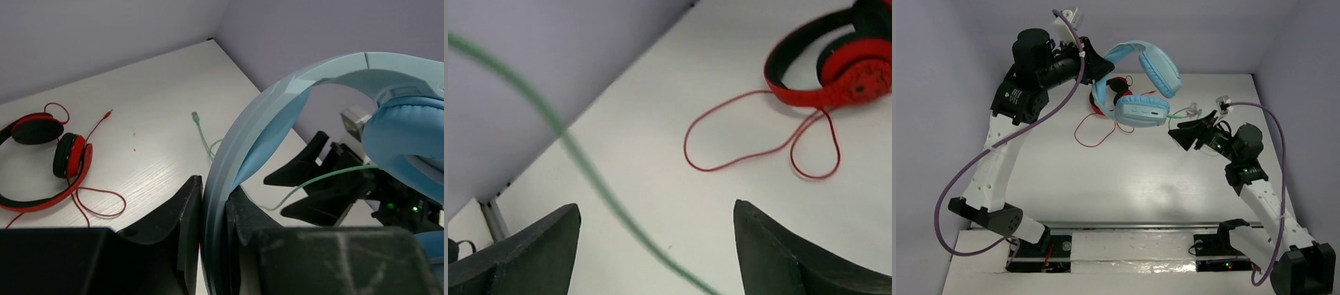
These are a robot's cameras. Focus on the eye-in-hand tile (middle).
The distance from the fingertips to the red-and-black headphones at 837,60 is 36.6 cm.
